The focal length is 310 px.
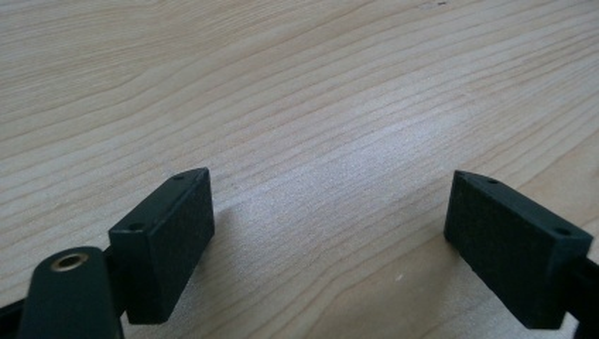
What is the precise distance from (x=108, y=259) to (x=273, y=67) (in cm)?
10.6

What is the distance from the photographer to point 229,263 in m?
0.101

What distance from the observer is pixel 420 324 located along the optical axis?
0.306ft

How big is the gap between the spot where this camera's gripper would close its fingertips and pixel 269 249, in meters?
0.030

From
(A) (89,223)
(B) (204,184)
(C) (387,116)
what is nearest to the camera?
(B) (204,184)

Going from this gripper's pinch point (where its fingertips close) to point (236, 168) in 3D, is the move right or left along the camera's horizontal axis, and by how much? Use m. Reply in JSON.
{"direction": "left", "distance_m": 0.034}

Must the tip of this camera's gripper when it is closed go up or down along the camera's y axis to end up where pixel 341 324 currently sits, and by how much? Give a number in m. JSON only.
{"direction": "down", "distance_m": 0.040}

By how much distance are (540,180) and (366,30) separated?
100 mm

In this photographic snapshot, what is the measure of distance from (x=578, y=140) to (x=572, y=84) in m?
0.031

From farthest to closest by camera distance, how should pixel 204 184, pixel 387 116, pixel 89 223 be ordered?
1. pixel 387 116
2. pixel 89 223
3. pixel 204 184

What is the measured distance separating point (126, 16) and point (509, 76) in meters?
0.189

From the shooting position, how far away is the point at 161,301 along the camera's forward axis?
6.3cm

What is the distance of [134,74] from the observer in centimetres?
13.8

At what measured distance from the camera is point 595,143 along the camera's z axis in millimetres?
122

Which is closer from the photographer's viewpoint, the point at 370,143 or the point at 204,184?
the point at 204,184

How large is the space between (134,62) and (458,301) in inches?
6.40

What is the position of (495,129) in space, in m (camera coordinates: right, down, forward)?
(0.081, -0.017, 0.125)

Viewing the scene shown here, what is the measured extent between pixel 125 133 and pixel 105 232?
4.1 cm

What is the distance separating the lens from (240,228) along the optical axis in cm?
10.6

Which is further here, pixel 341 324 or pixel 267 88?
pixel 267 88

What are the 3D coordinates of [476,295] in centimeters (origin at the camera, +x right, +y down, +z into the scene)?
(5.6, 4.0, 9.7)

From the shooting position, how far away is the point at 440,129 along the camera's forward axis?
12.5 centimetres

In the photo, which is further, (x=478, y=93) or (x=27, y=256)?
(x=478, y=93)

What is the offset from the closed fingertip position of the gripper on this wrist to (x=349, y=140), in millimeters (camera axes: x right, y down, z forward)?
(10, -19, 9)

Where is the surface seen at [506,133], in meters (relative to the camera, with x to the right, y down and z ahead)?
(0.085, -0.015, 0.125)

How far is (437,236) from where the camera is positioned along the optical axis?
105mm

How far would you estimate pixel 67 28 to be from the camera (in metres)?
0.152
